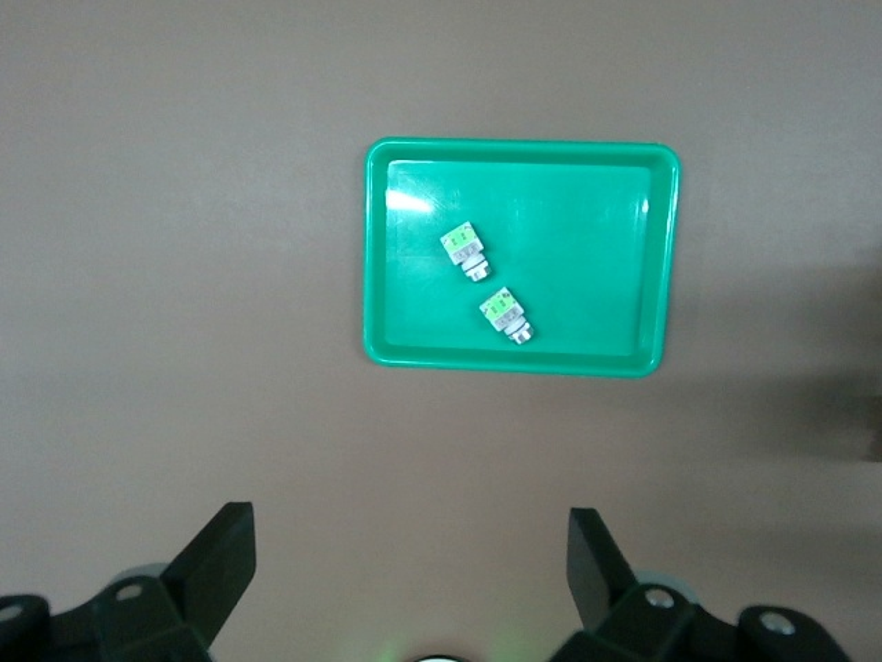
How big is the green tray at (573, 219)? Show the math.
True span ~ 33.6 cm
Edges: (366, 253), (671, 261)
Span in pixels = sqrt((671 - 366)**2 + (261 - 253)**2) = 305 px
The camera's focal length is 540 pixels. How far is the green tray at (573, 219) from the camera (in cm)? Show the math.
Depth = focal length * true span / span in pixels = 540 * 33.6 / 305 = 59.5 cm
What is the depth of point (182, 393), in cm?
66.6
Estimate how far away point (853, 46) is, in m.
0.548
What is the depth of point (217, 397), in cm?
66.4
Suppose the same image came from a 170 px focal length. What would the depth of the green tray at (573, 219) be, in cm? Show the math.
Depth = focal length * true span / span in pixels = 170 * 33.6 / 305 = 18.7 cm
